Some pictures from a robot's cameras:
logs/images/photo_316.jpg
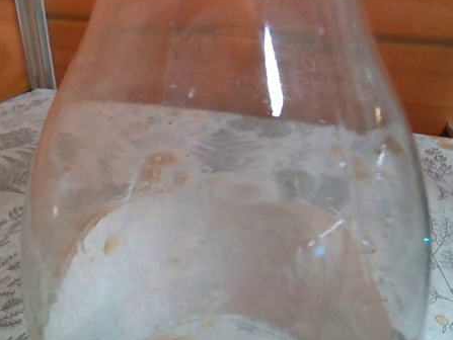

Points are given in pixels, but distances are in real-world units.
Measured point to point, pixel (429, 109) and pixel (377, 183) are 11.6 inches apart.
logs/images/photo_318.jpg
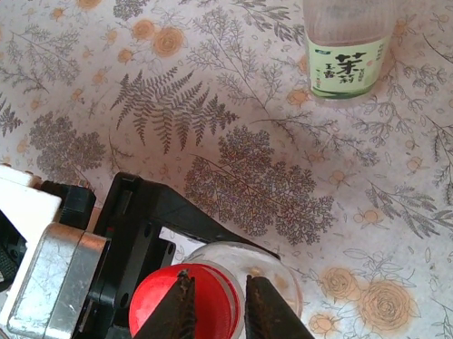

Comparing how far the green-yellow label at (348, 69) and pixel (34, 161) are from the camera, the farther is pixel (34, 161).
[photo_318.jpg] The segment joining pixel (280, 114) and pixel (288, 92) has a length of 1.0 inches.
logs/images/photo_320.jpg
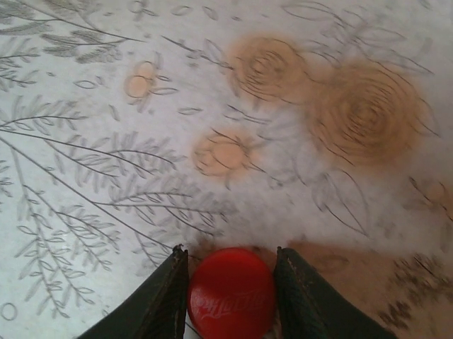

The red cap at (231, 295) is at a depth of 3.5 inches.
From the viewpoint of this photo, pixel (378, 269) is 3.8 inches away.
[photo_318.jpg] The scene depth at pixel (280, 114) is 14.6 inches.
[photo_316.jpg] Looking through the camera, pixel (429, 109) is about 25.0 inches away.
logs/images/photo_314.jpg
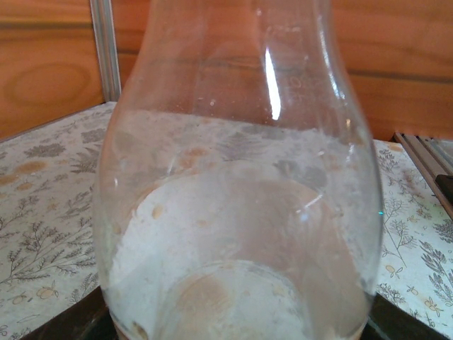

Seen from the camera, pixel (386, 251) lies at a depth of 11.6 inches.
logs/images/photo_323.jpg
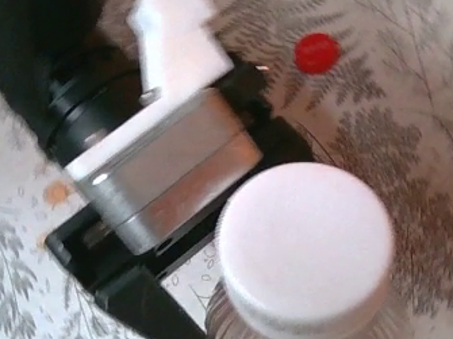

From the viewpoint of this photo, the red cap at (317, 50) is 14.9 inches away.
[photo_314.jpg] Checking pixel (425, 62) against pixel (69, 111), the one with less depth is pixel (425, 62).
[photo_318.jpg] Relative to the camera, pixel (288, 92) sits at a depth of 14.7 inches.
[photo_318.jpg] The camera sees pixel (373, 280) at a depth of 12.3 inches.
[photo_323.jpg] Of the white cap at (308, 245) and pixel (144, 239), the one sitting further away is pixel (144, 239).
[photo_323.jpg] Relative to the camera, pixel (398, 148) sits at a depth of 13.5 inches.
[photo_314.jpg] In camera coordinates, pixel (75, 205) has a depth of 13.2 inches.
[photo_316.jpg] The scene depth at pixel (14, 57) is 28.2 inches.
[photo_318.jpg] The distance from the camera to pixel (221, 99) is 15.4 inches.
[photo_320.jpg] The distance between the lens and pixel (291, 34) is 4.4 inches.
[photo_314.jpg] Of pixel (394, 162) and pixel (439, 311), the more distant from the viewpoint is pixel (394, 162).
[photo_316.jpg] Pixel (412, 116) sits 25.3 inches from the camera.
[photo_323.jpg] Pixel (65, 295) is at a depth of 13.8 inches.
